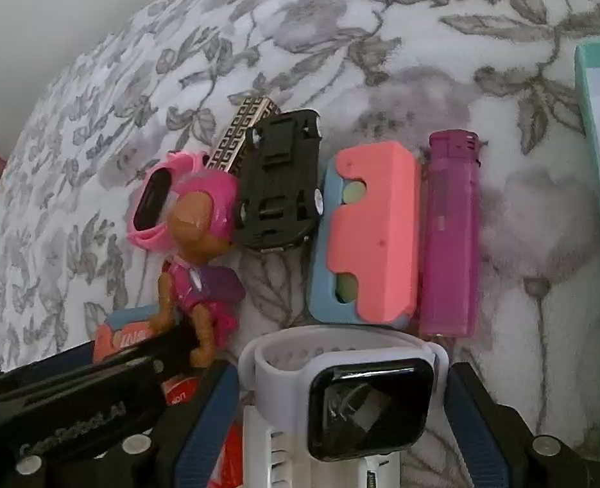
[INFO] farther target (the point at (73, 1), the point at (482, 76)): point at (73, 1)
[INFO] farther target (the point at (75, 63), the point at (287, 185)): point at (75, 63)
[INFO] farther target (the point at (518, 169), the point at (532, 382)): point at (518, 169)
